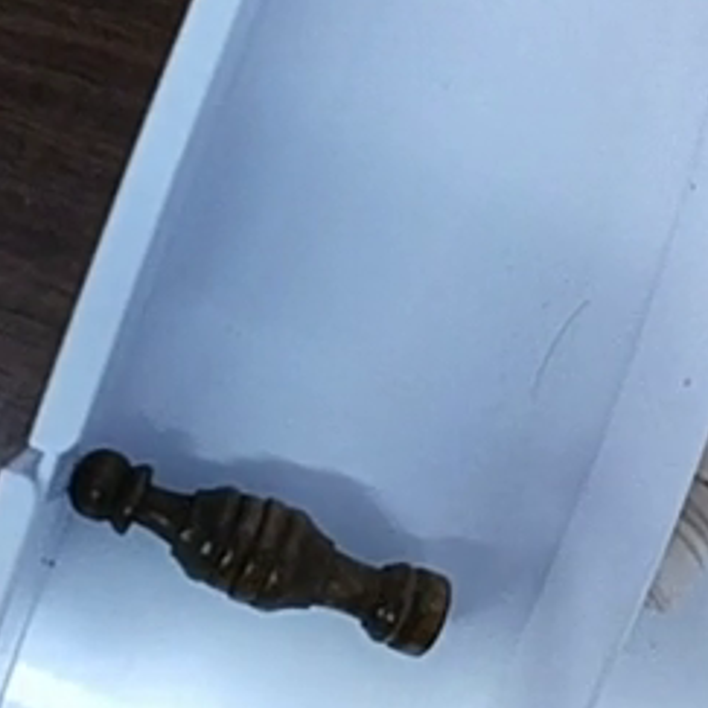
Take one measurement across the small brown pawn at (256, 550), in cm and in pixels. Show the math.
Real span ≈ 1.5 cm
Edge pixels: (238, 597), (276, 503)
Span in pixels = √((276 − 238)² + (597 − 503)²) = 101 px
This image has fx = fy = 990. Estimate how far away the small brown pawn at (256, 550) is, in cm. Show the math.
Distance = focal length × real span / span in pixels = 990 × 1.5 / 101 = 14.7 cm
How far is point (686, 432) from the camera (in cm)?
12.7
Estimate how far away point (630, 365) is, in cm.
15.3
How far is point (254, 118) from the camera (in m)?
0.153
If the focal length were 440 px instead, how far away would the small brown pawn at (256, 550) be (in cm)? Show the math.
Distance = focal length × real span / span in pixels = 440 × 1.5 / 101 = 6.5 cm
